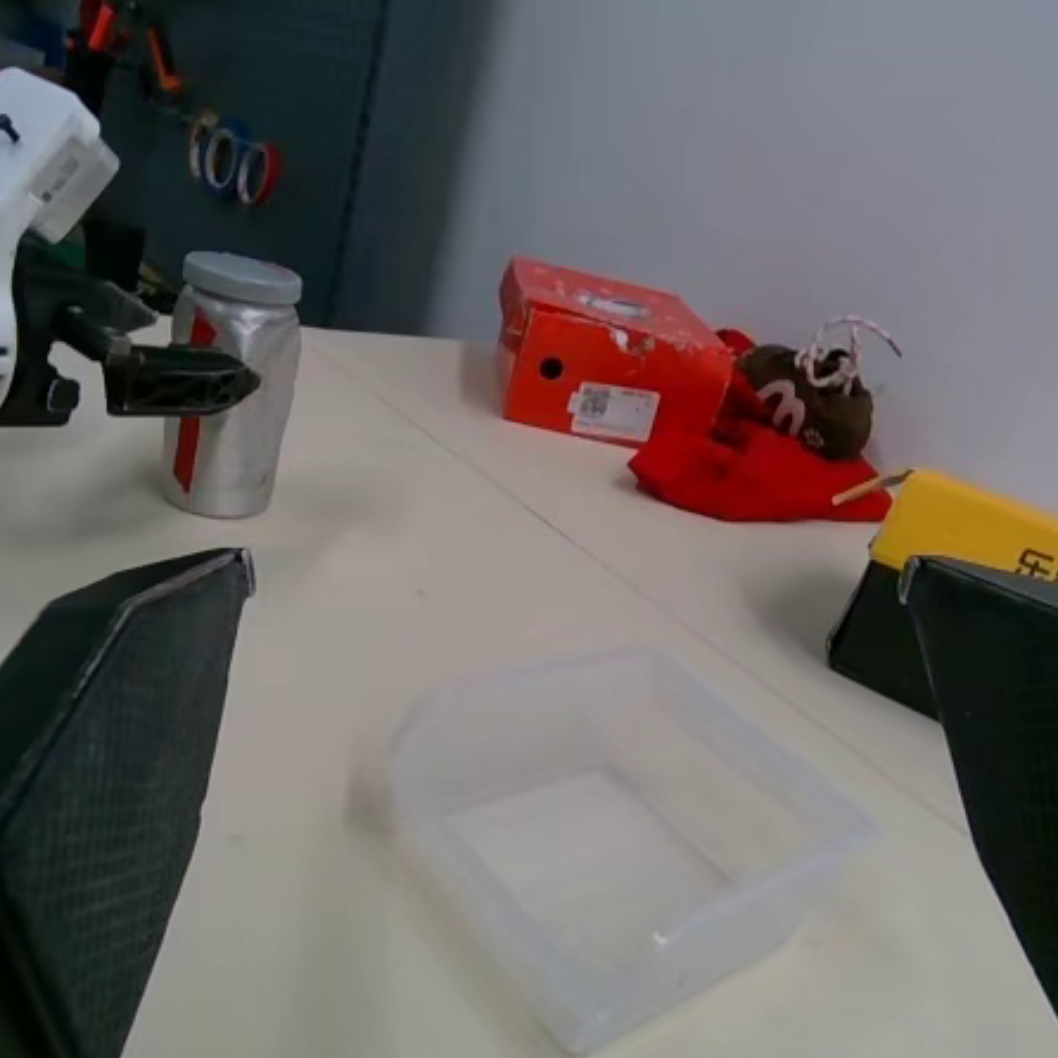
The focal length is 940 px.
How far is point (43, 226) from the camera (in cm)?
33.7
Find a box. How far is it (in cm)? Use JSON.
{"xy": [608, 361], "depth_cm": 69.2}
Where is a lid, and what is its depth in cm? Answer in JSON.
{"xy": [240, 278], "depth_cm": 39.4}
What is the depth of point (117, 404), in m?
0.35
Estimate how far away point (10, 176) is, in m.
0.31
